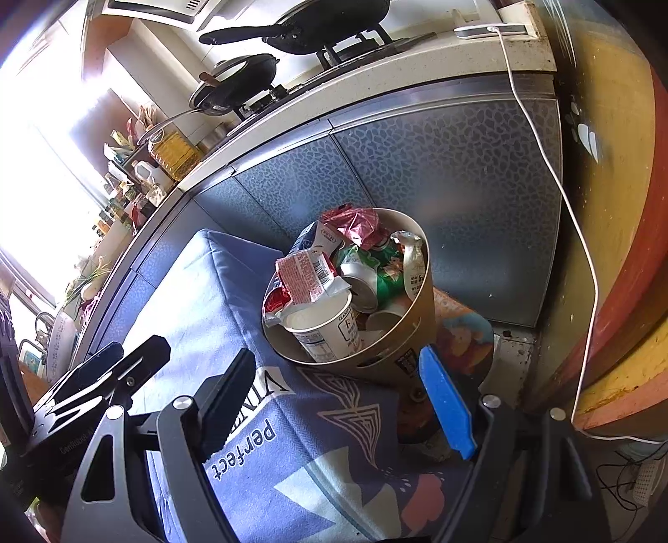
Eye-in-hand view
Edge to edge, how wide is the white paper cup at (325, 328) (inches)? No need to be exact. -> About 2 inches.
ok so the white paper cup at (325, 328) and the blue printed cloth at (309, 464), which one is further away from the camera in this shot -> The white paper cup.
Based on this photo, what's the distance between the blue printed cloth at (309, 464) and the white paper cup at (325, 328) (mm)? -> About 105 millimetres.
